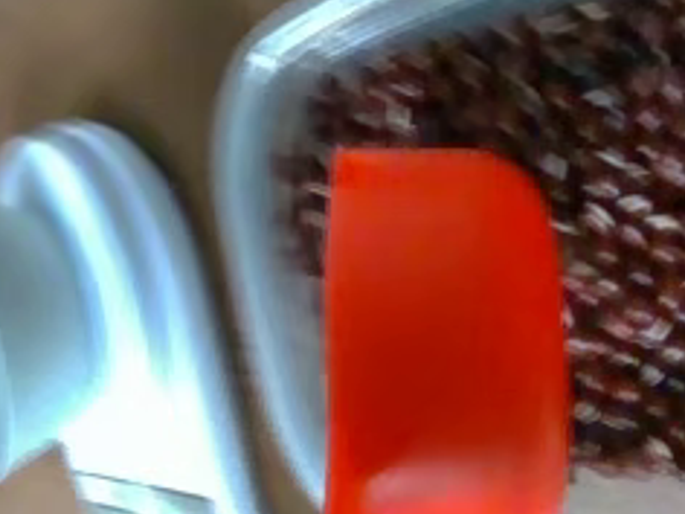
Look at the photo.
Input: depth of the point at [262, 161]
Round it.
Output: about 21 centimeters
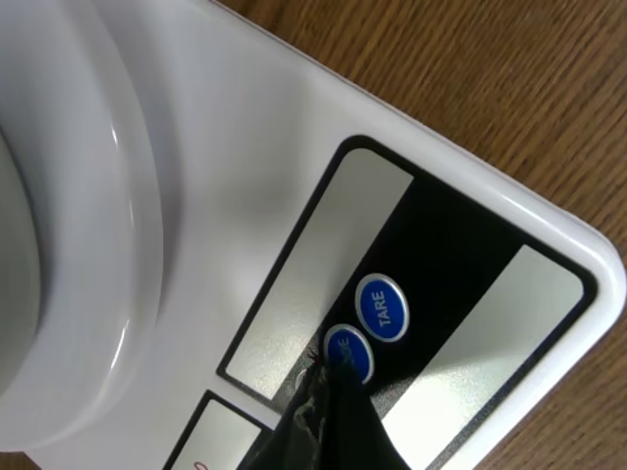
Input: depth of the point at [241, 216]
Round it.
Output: about 9 centimeters
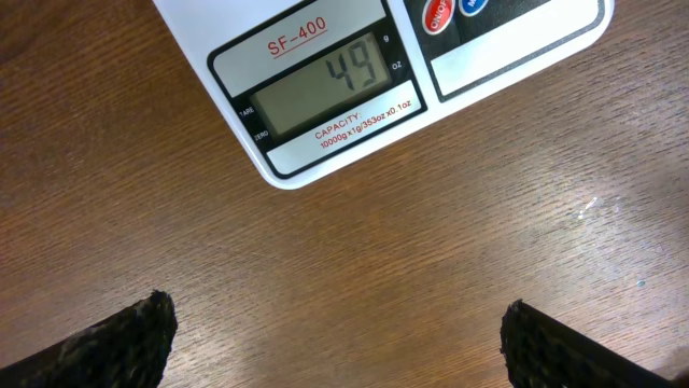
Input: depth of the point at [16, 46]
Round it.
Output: about 14 centimeters
